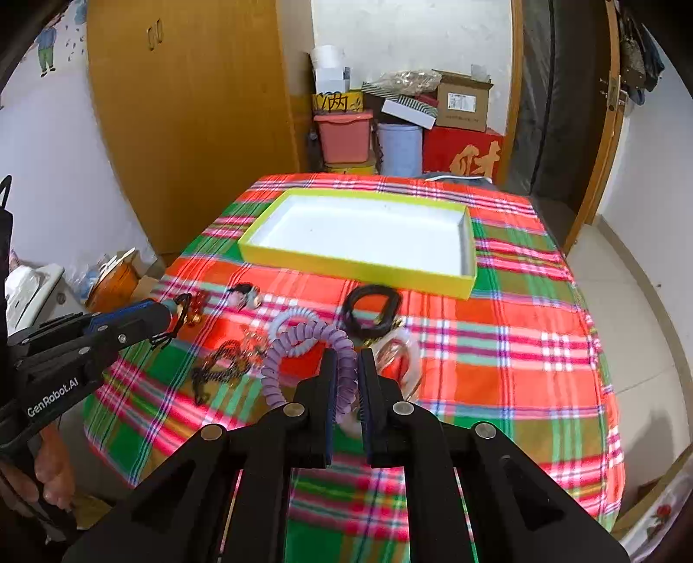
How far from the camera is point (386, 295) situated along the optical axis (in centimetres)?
27.6

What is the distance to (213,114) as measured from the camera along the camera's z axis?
61.7 centimetres

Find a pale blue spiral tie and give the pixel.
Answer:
(288,315)

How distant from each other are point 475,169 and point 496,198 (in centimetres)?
82.2

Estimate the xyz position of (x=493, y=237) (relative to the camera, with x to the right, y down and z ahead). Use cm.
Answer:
(21.8, -7.8, 34.1)

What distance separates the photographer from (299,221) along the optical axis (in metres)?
0.388

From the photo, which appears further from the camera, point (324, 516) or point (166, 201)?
point (166, 201)

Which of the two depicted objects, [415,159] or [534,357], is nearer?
[534,357]

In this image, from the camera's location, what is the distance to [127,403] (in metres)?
0.196

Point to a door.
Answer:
(563, 108)

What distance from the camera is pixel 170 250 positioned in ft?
3.459

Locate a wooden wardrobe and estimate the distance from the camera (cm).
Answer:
(186,108), 58.9 cm

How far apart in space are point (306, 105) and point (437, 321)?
3.023 ft

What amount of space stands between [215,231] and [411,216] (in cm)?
31.2

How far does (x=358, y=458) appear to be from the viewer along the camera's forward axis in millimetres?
172

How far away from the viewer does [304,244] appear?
1.138 feet

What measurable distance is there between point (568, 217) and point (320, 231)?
6.300ft

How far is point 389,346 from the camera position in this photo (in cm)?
20.6

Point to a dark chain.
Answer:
(221, 364)

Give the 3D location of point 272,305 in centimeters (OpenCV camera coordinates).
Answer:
(-7.8, 1.5, 28.2)

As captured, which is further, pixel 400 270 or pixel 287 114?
pixel 287 114

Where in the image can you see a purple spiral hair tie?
[303,342]

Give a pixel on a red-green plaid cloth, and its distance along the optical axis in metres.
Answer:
(520,347), 0.221 metres
